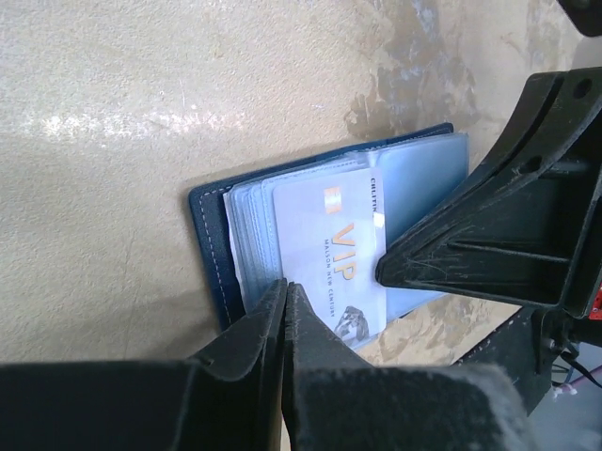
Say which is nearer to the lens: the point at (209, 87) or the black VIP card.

No black VIP card visible

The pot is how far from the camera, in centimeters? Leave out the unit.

Pot not found

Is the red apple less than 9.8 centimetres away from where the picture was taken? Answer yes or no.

Not visible

